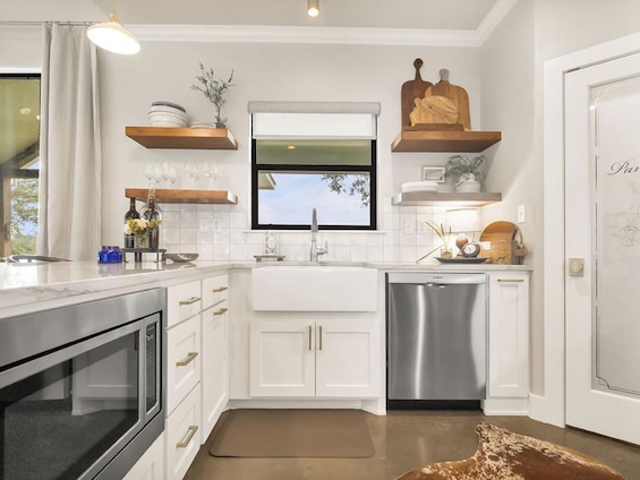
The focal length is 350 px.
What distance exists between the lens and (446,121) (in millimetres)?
2693

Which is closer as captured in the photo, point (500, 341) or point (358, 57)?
point (500, 341)

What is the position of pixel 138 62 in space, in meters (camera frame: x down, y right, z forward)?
(-1.44, -1.48, 2.82)

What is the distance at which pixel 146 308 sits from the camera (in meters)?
1.05

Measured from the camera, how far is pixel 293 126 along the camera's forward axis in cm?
292

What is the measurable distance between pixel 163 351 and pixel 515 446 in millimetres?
1218

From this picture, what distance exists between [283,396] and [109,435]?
1363 mm

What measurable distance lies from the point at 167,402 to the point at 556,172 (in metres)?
2.34

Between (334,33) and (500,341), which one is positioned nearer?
(500,341)

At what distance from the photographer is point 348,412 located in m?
2.18

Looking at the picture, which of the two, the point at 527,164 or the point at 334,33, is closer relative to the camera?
the point at 527,164

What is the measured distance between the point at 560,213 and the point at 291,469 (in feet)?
6.65

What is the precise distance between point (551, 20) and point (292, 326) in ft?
8.09

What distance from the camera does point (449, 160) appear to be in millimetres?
2872

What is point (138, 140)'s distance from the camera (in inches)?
104

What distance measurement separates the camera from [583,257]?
2.03 metres

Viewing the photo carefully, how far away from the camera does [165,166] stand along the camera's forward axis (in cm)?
260

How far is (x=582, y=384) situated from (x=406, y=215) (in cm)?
156

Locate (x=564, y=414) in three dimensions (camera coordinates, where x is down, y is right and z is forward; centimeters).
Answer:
(102, 142, 205)

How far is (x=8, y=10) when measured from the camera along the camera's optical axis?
2733 mm

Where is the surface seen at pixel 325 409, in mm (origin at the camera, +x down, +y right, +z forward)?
(1076, 35, 2217)
